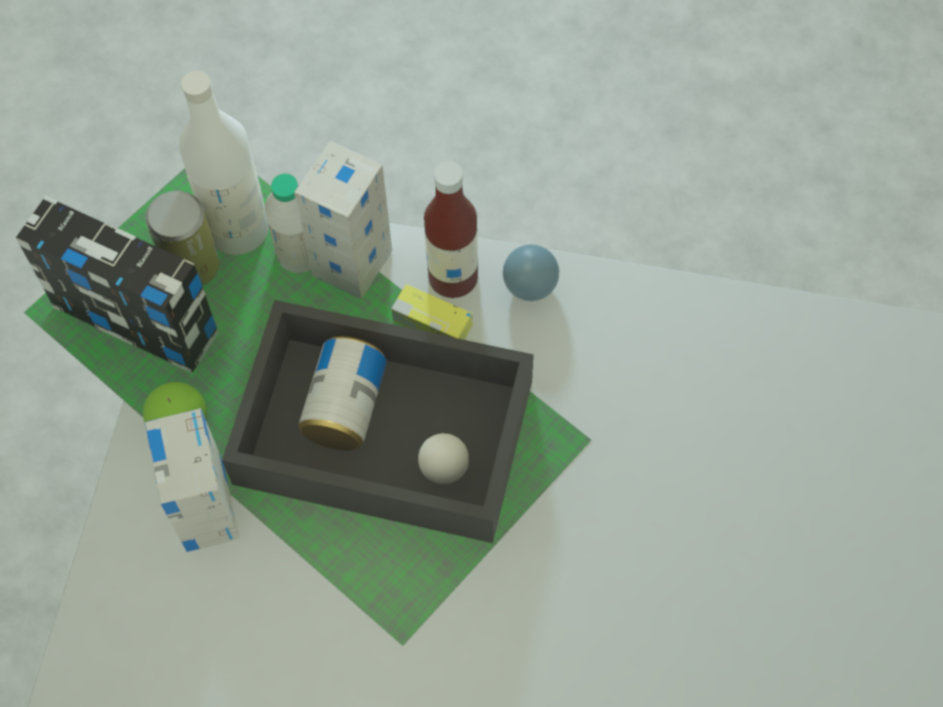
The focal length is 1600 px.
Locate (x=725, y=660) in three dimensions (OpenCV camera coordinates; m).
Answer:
(0.270, 0.326, 1.706)

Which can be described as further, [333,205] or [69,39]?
[69,39]

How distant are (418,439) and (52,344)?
1180mm

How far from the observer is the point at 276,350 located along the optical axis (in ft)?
5.956

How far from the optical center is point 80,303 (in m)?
1.834

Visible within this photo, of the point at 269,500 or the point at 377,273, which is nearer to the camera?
the point at 269,500

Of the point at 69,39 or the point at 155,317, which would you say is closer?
the point at 155,317

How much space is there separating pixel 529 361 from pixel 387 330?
163mm

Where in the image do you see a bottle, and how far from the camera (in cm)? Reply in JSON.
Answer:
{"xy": [451, 235], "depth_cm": 176.5}

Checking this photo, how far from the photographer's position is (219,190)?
179.0cm

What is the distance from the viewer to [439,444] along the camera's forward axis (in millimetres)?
1753

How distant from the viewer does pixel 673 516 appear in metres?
1.776

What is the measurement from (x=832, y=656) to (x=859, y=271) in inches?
49.06

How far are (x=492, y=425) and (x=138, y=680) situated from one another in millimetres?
476

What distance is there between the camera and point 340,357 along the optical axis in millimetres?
1778

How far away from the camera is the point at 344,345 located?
5.855 ft

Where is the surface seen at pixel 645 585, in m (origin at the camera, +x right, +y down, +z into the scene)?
(0.189, 0.252, 1.742)

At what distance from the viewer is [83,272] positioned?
1734 millimetres
